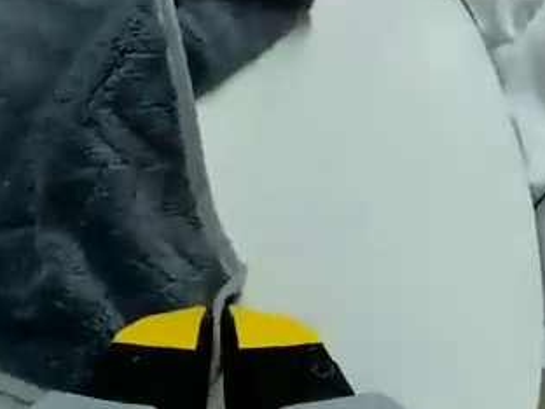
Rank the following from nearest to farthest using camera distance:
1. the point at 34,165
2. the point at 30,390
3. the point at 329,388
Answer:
1. the point at 329,388
2. the point at 30,390
3. the point at 34,165

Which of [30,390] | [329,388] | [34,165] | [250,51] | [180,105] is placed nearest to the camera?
[329,388]

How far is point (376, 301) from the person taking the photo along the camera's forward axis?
173 mm

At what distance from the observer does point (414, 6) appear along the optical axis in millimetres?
343

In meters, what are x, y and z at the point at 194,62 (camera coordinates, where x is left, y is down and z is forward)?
(0.043, -0.080, 0.194)

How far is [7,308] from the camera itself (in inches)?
4.42

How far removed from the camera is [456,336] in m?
0.179

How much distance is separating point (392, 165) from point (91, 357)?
7.36 inches

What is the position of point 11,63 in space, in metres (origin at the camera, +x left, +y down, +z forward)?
(0.141, -0.073, 0.153)

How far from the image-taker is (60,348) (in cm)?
11.6

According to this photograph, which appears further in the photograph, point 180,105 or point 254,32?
point 254,32

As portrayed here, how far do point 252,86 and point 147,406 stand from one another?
0.179m

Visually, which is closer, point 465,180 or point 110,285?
point 110,285

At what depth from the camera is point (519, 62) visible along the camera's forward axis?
403mm

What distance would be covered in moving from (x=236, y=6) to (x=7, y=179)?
0.617 ft

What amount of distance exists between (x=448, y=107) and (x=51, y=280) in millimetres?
287

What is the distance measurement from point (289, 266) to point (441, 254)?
96 millimetres

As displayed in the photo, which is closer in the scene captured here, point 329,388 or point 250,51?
point 329,388

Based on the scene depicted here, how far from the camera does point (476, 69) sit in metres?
0.322

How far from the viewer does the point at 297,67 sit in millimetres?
227

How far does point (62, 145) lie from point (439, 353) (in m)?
0.213

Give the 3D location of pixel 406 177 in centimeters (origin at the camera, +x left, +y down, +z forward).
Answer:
(-8.2, -1.4, 21.5)

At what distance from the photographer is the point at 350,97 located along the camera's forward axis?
0.231 m
